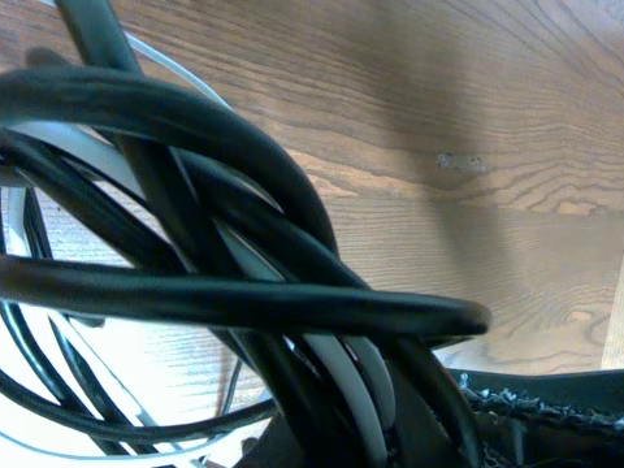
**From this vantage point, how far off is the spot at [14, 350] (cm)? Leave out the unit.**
26.8

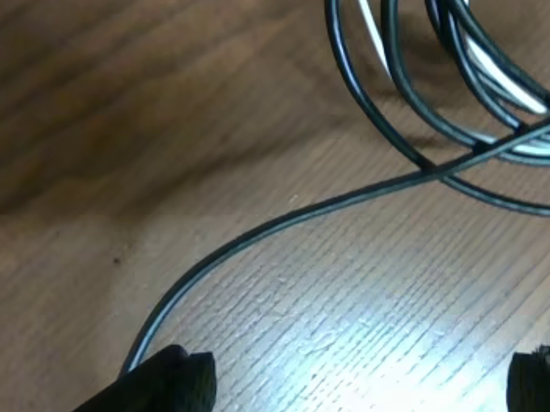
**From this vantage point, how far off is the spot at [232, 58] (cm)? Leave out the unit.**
20.5

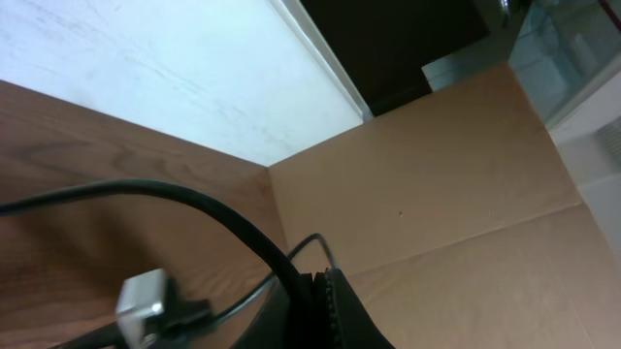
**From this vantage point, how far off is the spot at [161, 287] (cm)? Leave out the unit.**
20.6

